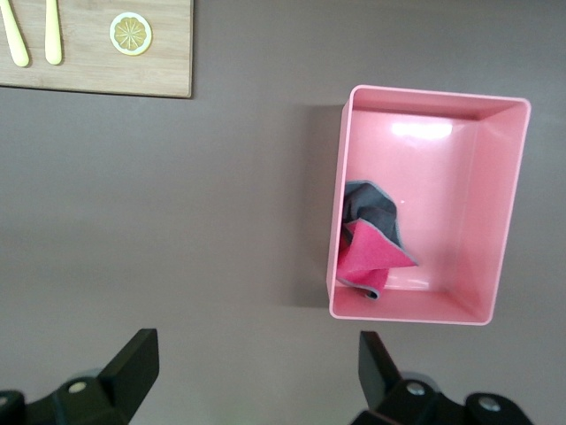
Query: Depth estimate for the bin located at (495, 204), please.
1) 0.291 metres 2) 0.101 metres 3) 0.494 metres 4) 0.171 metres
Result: 3
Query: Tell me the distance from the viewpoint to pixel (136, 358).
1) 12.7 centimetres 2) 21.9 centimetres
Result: 1
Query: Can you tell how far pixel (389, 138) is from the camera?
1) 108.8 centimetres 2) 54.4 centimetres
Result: 2
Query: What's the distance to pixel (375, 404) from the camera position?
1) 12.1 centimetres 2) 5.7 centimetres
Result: 1
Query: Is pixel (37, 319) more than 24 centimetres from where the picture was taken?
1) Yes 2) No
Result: 1
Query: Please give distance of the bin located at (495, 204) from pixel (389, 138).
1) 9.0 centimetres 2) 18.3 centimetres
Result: 2
